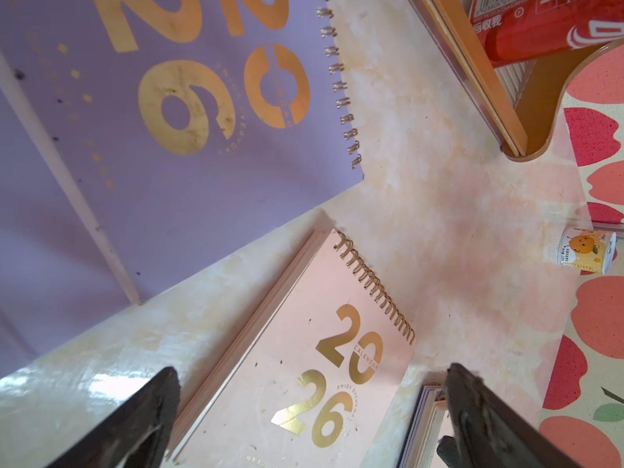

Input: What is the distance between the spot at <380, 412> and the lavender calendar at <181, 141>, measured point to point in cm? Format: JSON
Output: {"answer_cm": 23.5}
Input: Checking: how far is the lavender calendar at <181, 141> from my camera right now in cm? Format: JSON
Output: {"answer_cm": 10.5}
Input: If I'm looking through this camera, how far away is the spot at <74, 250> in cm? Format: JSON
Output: {"answer_cm": 9.4}
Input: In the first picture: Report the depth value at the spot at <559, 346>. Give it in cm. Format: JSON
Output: {"answer_cm": 70.1}
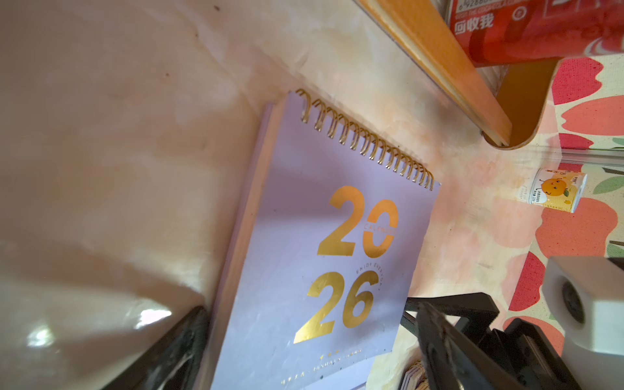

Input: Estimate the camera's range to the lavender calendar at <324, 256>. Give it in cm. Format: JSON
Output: {"answer_cm": 12.6}
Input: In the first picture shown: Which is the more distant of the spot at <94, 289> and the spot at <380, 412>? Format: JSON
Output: {"answer": "spot at <380, 412>"}
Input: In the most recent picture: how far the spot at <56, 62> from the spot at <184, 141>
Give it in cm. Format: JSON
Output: {"answer_cm": 3.4}
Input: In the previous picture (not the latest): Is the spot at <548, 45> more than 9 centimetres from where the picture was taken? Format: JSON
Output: {"answer": true}
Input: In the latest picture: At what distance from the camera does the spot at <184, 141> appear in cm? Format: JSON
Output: {"answer_cm": 7.8}
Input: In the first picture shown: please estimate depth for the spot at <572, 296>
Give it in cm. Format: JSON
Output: {"answer_cm": 64.9}
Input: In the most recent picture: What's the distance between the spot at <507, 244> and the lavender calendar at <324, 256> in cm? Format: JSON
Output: {"answer_cm": 49.8}
